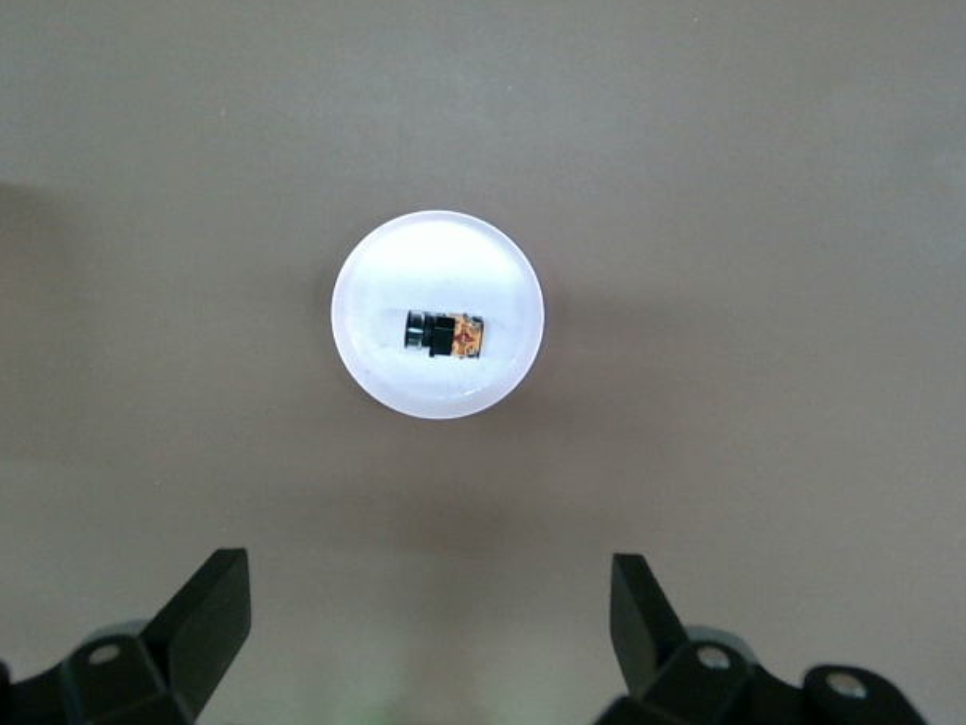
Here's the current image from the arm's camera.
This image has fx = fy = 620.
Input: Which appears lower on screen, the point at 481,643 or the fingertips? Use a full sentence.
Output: The point at 481,643 is lower in the image.
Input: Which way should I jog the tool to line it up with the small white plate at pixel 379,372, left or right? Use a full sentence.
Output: Relative to the gripper, the small white plate at pixel 379,372 is on the left.
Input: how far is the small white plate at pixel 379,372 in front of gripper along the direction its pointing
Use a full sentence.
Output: The forward offset of the small white plate at pixel 379,372 from the gripper's fingertips along the gripper's pointing direction is 40.1cm.
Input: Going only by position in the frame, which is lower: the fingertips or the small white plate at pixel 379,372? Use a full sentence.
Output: In the frame, the fingertips appear lower than the small white plate at pixel 379,372.
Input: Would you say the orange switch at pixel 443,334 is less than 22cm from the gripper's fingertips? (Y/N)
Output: N
